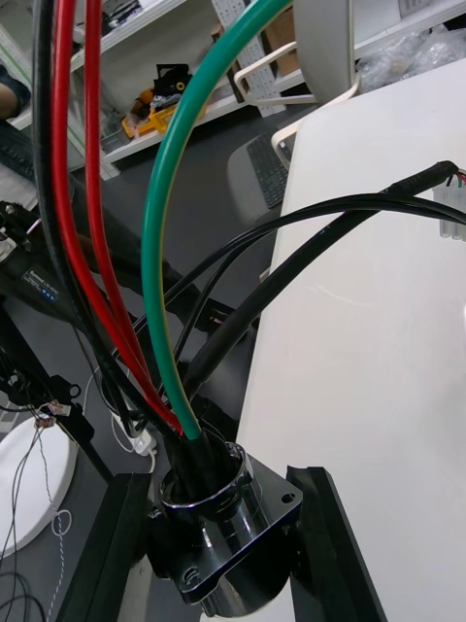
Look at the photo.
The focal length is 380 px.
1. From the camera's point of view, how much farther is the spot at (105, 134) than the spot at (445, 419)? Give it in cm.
roughly 277cm
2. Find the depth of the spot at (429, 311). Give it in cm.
roughly 44cm
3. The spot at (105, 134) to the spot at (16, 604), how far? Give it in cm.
roughly 309cm
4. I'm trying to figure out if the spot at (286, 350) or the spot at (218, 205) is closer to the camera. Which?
the spot at (286, 350)
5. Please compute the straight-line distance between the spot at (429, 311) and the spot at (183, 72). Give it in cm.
roughly 279cm
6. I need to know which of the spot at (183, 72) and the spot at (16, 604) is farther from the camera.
the spot at (183, 72)
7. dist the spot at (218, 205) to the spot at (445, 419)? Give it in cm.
roughly 201cm
